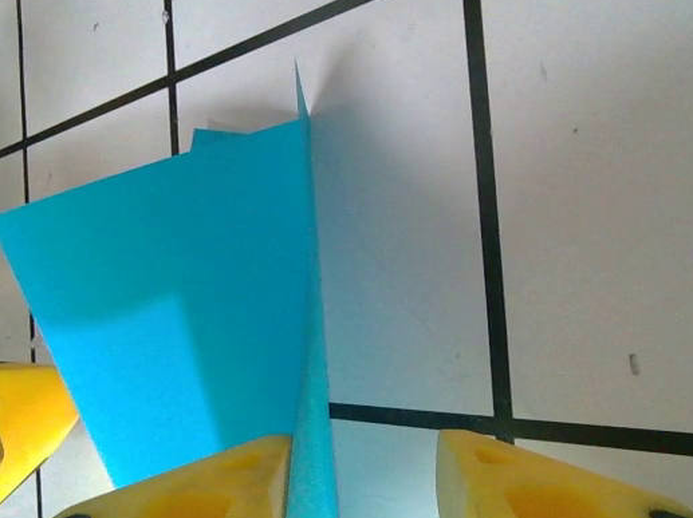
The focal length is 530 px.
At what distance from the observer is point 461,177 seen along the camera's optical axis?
11.3cm

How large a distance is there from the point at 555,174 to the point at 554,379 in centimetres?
4.0

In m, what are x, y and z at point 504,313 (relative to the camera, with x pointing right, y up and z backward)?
(0.032, -0.011, -0.107)

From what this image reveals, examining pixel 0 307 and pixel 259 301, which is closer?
pixel 259 301

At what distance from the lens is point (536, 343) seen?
0.340 ft

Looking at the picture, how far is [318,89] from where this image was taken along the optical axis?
135mm

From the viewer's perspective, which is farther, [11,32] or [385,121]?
[11,32]

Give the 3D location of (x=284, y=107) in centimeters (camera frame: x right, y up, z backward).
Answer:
(-1.6, 4.0, -14.2)

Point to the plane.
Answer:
[180,299]

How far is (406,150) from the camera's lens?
12.0 centimetres

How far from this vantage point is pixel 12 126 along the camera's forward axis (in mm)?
233

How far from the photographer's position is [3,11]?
238 millimetres

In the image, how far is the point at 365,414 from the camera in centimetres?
12.7

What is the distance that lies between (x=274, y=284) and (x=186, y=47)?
90mm

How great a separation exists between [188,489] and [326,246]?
73mm

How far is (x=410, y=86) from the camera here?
120 millimetres

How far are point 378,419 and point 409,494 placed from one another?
18 mm
